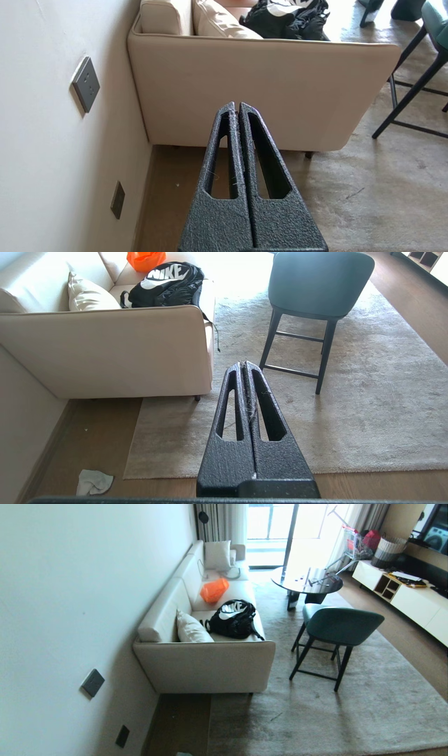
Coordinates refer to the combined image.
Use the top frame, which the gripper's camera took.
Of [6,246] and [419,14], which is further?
[419,14]

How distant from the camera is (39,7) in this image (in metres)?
0.406

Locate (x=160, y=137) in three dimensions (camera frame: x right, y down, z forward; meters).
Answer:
(-0.268, 0.048, 1.167)

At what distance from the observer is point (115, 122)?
0.774 meters

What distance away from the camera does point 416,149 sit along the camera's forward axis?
148.0cm

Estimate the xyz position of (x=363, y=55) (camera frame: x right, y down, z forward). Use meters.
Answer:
(0.422, -0.214, 0.877)

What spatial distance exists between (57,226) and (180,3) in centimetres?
68.5

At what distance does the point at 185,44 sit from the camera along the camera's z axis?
0.836 meters

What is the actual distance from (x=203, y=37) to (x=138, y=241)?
2.532 feet

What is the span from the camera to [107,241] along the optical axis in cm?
74.6

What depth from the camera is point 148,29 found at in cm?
84.2

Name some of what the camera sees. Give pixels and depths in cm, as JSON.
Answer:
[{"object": "beige sofa", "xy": [264, 93], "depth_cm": 98.7}, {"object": "floor", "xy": [171, 210], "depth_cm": 118.8}, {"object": "grey socket plate", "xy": [86, 84], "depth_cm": 55.6}]

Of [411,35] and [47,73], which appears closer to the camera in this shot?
[47,73]

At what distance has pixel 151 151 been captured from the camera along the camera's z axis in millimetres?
1280

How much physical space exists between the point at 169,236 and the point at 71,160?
27.67 inches

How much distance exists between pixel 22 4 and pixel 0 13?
48 mm

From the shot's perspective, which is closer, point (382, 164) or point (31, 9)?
point (31, 9)

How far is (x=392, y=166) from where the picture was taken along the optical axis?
1405 millimetres
